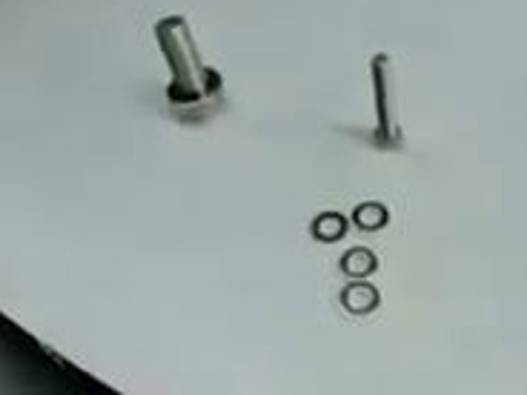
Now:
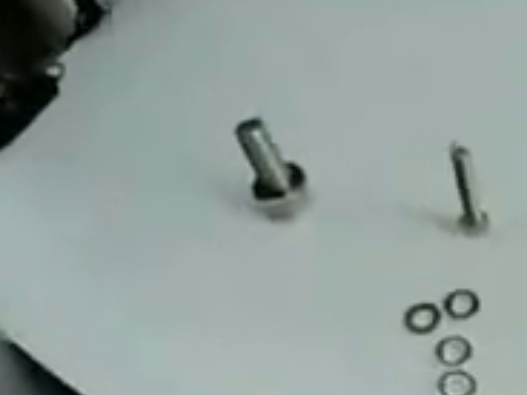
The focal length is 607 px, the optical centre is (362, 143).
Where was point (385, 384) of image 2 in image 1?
[289, 292]
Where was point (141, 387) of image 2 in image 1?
[42, 288]
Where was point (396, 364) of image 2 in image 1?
[300, 273]
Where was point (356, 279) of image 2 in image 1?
[266, 185]
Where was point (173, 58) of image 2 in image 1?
out of view
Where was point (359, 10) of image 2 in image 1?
out of view
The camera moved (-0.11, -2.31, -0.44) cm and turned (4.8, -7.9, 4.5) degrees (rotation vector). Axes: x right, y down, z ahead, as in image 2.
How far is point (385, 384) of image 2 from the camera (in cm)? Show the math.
In image 1: (289, 292)
Lens distortion: too large to triangulate
Depth by eye ~ 28.6 cm
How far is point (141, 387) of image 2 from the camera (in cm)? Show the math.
In image 1: (42, 288)
Lens distortion: too large to triangulate
Depth by eye ~ 31.9 cm
